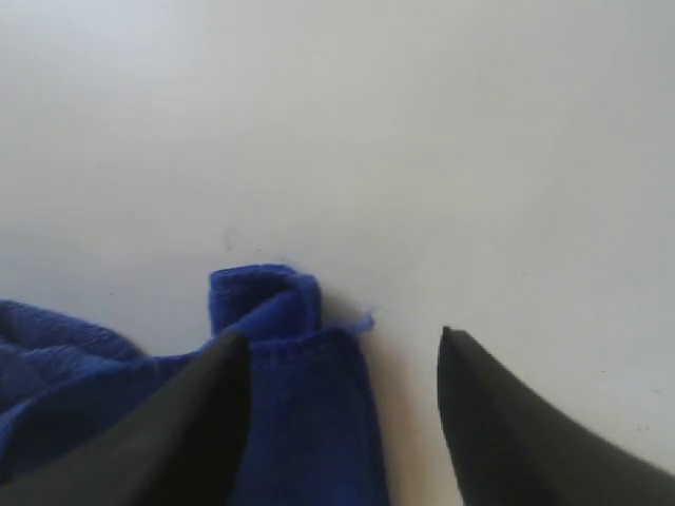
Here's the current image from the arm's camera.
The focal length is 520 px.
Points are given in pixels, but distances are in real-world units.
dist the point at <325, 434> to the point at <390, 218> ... 6.9 cm
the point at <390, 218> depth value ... 16.7 cm
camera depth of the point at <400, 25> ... 17.1 cm
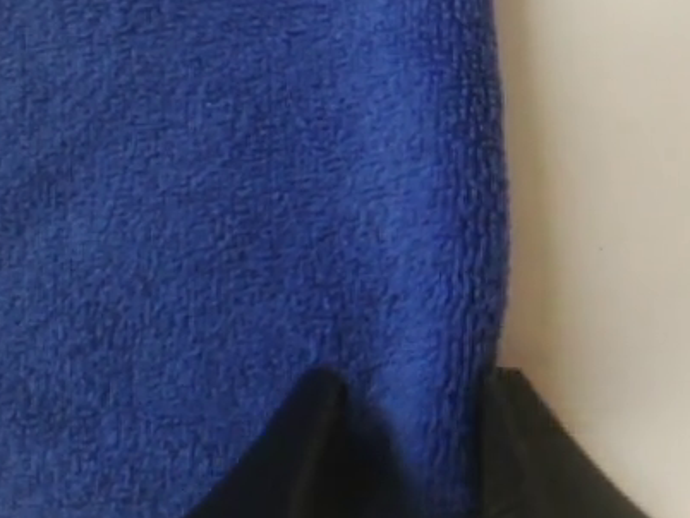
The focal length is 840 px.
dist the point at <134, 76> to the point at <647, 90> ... 7.6 cm
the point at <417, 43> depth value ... 11.8 cm
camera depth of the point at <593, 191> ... 12.2 cm
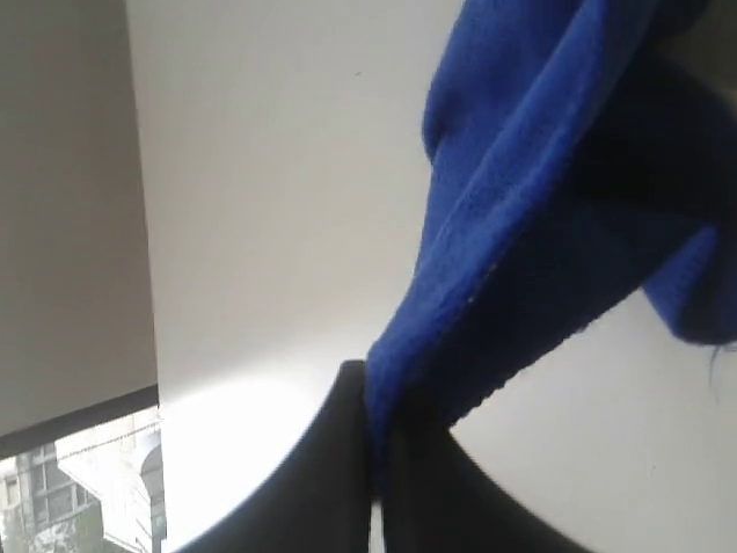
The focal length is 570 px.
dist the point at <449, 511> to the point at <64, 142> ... 73.8 cm
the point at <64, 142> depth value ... 67.7 cm
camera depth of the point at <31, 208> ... 69.8 cm
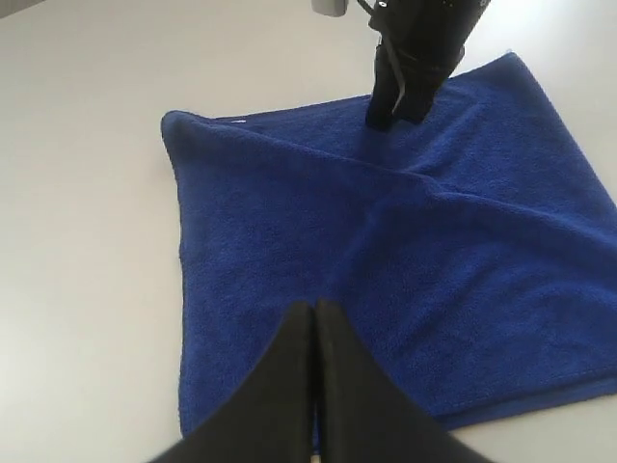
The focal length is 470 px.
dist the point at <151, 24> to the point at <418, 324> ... 42.7 cm
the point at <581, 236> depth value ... 33.1 cm
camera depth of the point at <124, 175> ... 40.7 cm
